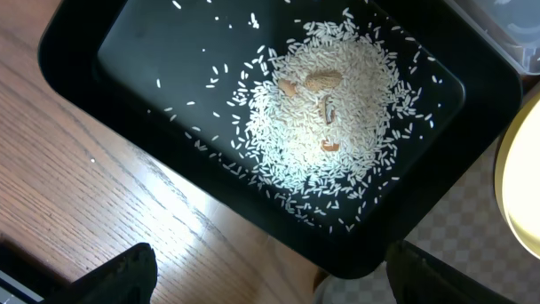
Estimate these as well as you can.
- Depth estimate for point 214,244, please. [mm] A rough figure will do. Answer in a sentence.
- The camera is 254 mm from point 214,244.
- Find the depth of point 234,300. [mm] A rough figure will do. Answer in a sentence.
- Point 234,300 sits about 269 mm away.
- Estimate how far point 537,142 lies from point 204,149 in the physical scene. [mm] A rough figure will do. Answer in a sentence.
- It comes to 273 mm.
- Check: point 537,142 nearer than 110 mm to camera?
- no
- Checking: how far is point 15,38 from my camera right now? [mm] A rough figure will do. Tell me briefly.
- Roughly 208 mm.
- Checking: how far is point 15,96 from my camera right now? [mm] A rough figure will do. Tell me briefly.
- 218 mm or so.
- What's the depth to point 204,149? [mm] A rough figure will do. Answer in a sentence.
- The camera is 230 mm from point 204,149.
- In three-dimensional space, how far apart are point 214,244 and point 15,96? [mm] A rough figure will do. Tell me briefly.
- About 194 mm.
